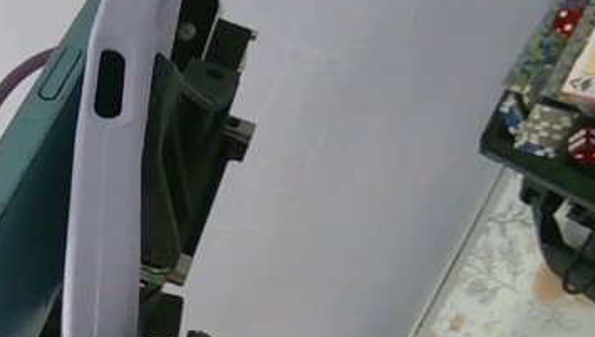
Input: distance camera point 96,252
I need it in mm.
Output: 121
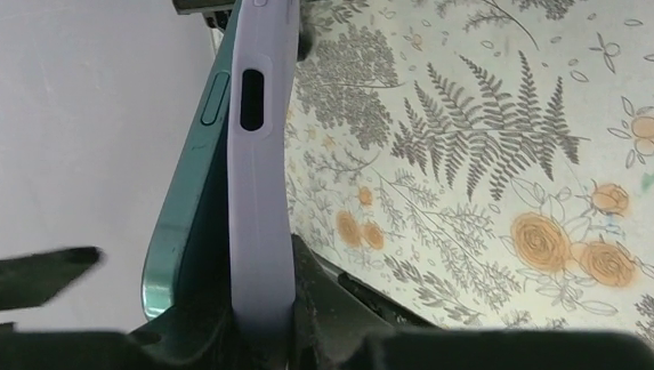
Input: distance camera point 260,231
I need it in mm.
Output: 95
